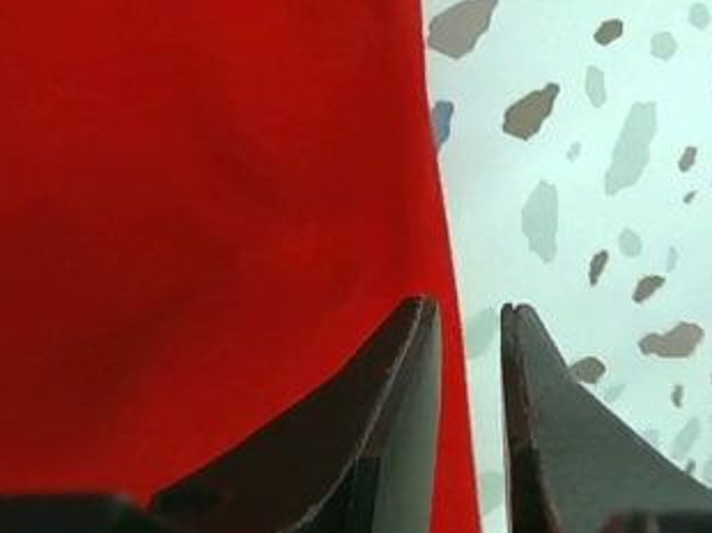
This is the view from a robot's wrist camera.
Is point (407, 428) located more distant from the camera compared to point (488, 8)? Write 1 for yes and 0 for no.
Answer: 0
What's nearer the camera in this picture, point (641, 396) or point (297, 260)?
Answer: point (297, 260)
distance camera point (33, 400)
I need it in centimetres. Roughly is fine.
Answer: 16
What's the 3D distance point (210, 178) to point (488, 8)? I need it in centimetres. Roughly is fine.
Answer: 8
